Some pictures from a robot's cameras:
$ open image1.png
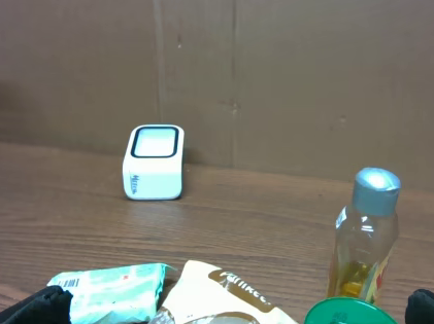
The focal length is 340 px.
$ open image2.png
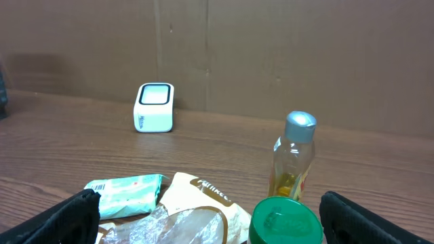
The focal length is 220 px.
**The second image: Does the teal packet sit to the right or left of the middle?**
Left.

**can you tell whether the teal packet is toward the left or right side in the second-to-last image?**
Left.

